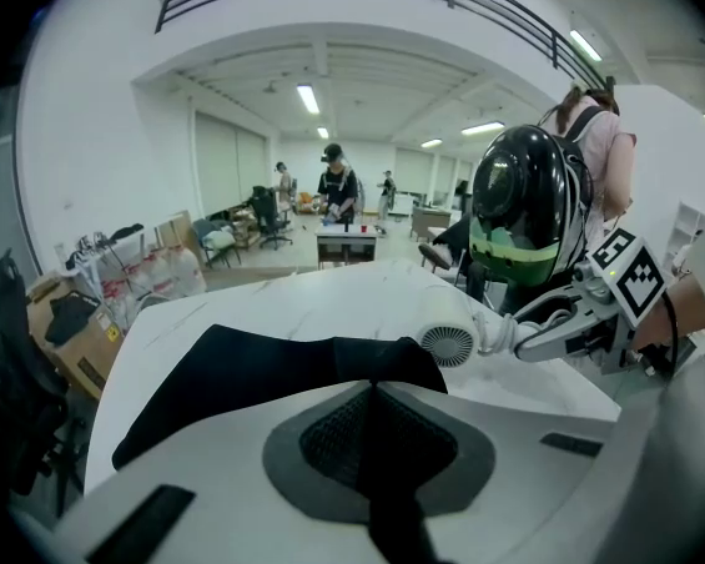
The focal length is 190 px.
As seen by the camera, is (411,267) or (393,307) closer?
(393,307)

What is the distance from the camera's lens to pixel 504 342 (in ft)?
0.55

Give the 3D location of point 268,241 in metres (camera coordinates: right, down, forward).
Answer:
(-1.724, -0.837, 3.747)

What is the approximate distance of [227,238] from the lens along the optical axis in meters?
2.58

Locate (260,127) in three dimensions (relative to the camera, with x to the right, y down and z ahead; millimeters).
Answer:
(-2469, -3990, 3953)

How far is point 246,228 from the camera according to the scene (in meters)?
3.75

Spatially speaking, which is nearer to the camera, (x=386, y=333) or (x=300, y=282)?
(x=386, y=333)

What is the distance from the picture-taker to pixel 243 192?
4.13 meters

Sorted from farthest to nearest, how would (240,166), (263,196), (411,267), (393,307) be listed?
(240,166) > (263,196) > (411,267) > (393,307)

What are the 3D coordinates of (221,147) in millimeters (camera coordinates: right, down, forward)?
(-2600, -2611, 2914)

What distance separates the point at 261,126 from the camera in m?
3.99

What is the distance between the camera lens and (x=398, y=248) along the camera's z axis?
3.62 metres

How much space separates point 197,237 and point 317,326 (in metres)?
3.10

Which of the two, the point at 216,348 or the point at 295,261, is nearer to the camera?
the point at 216,348

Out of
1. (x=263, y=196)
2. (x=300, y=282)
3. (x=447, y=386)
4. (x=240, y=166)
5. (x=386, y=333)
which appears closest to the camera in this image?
(x=447, y=386)

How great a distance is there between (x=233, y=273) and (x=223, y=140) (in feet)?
9.45

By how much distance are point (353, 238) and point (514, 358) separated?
170.3 cm

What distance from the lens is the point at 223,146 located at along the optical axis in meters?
2.99

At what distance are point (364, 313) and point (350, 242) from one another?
1586mm

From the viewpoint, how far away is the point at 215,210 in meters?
3.13

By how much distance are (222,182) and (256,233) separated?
4.216 ft

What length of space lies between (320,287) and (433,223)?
415.1cm

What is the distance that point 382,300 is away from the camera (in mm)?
365
